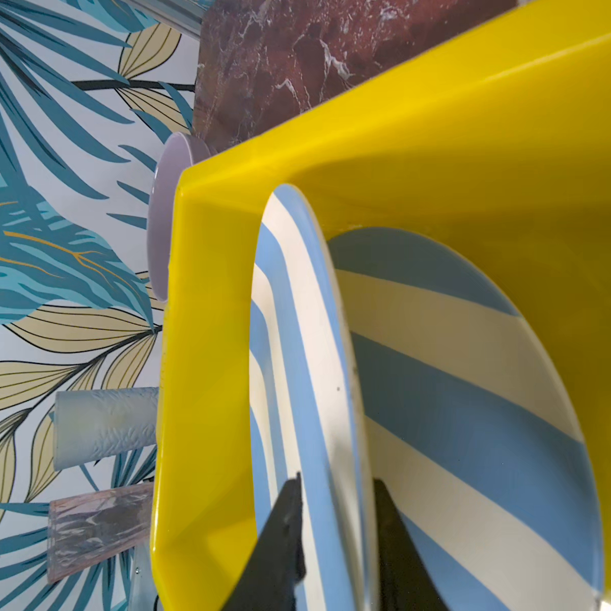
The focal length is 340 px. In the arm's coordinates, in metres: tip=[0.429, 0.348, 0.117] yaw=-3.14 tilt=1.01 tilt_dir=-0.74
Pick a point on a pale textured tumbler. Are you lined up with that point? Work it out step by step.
Pale textured tumbler: at (104, 423)
Where the gripper would land if lowered straight down: (325, 495)
Error right in the picture ≈ -0.415 m
Error up in the picture ≈ -0.041 m, after correcting for the viewing angle (in raw pixels, the point is above the landing spot)
Picture right, in the arm's axes = (cos(yaw), sin(yaw)) = (cos(-3.14), sin(-3.14)) = (-1.000, -0.002)
Picture up, in the arm's axes = (-sin(yaw), cos(yaw)) = (0.002, -1.000)
Move = error right × picture right + error up × picture up = -0.415 × (-1.000, -0.002) + (-0.041) × (0.002, -1.000) = (0.415, 0.042) m
Goal = tip + move = (0.429, 0.348) + (0.415, 0.042) = (0.844, 0.390) m
Distance to move = √(0.415² + 0.042²) = 0.417 m
Lined up (within 0.02 m)? 0.417 ≥ 0.02, so no
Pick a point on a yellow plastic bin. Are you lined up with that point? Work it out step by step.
Yellow plastic bin: at (210, 369)
Where the gripper would land if lowered straight down: (325, 495)
Error right in the picture ≈ -0.155 m
Error up in the picture ≈ 0.025 m
Picture right, in the arm's axes = (cos(yaw), sin(yaw)) = (cos(-3.14), sin(-3.14)) = (-1.000, -0.002)
Picture up, in the arm's axes = (-sin(yaw), cos(yaw)) = (0.002, -1.000)
Move = error right × picture right + error up × picture up = -0.155 × (-1.000, -0.002) + 0.025 × (0.002, -1.000) = (0.155, -0.025) m
Goal = tip + move = (0.429, 0.348) + (0.155, -0.025) = (0.584, 0.323) m
Distance to move = √(0.155² + (-0.025)²) = 0.157 m
Lined up (within 0.02 m)? 0.157 ≥ 0.02, so no
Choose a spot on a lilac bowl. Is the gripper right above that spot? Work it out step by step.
Lilac bowl: at (160, 212)
Where the gripper would land if lowered straight down: (325, 495)
Error right in the picture ≈ -0.336 m
Error up in the picture ≈ 0.186 m
Picture right, in the arm's axes = (cos(yaw), sin(yaw)) = (cos(-3.14), sin(-3.14)) = (-1.000, -0.002)
Picture up, in the arm's axes = (-sin(yaw), cos(yaw)) = (0.002, -1.000)
Move = error right × picture right + error up × picture up = -0.336 × (-1.000, -0.002) + 0.186 × (0.002, -1.000) = (0.336, -0.185) m
Goal = tip + move = (0.429, 0.348) + (0.336, -0.185) = (0.765, 0.163) m
Distance to move = √(0.336² + (-0.185)²) = 0.384 m
Lined up (within 0.02 m)? 0.384 ≥ 0.02, so no
